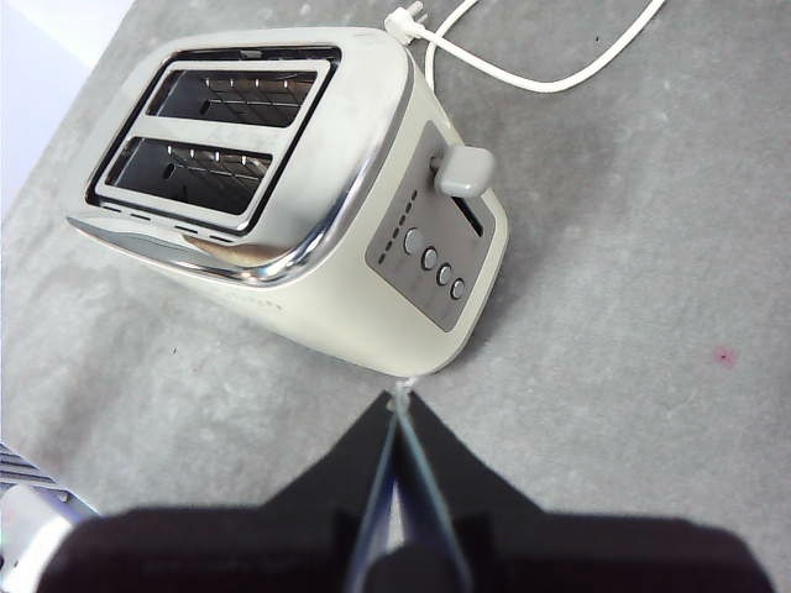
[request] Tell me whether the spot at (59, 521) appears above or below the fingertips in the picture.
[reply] Below.
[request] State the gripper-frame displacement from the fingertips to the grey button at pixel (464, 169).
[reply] 3.1cm right, 2.8cm up, 17.6cm forward.
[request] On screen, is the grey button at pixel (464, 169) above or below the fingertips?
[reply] Above.
